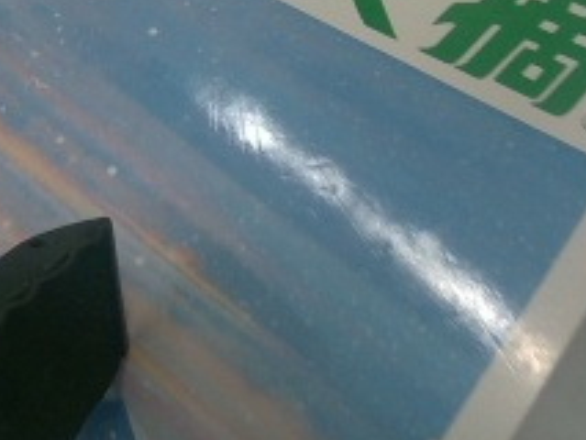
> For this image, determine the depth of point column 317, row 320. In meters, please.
It's 0.097 meters away.
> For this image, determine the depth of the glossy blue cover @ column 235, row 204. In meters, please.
It's roughly 0.108 meters from the lens.
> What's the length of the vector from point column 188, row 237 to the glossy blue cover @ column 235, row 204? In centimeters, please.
Close to 1.0 centimeters.
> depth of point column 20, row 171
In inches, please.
Depth: 4.8 inches.
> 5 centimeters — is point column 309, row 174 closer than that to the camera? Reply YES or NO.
NO
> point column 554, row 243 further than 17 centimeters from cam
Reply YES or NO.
NO
